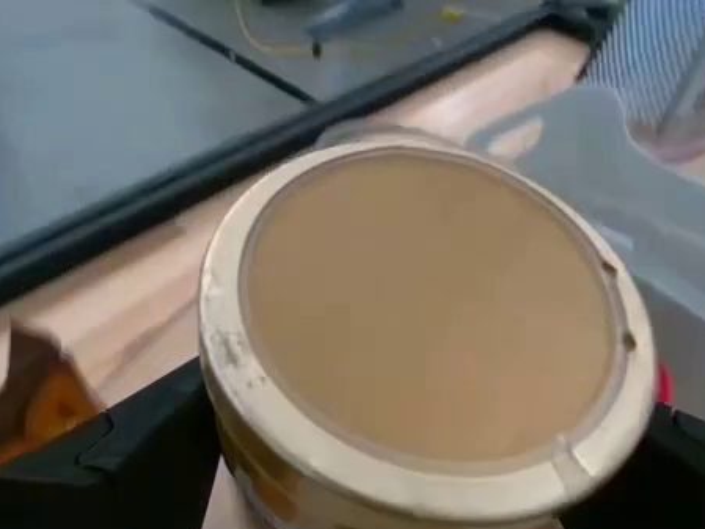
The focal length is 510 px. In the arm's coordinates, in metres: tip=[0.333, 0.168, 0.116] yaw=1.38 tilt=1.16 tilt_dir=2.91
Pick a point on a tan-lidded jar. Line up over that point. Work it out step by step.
Tan-lidded jar: at (427, 336)
Going straight down, the gripper lands at: (376, 375)
Offset right in the image ≈ -0.003 m
Offset up in the image ≈ -0.027 m (measured in the arm's xy plane; from this camera angle, the point appears above the landing spot)
Image right, in the arm's axes = (cos(yaw), sin(yaw)) = (cos(1.38), sin(1.38)) = (0.190, 0.982)
Image up, in the arm's axes = (-sin(yaw), cos(yaw)) = (-0.982, 0.190)
Move = offset right · image right + offset up · image up = -0.003 · (0.190, 0.982) + (-0.027) · (-0.982, 0.190) = (0.026, -0.008) m
Target = tip + move = (0.333, 0.168) + (0.026, -0.008) = (0.359, 0.160) m
Distance to move = √(0.026² + (-0.008)²) = 0.027 m
Lined up before the move (within 0.02 m)? 0.027 ≥ 0.02, so no
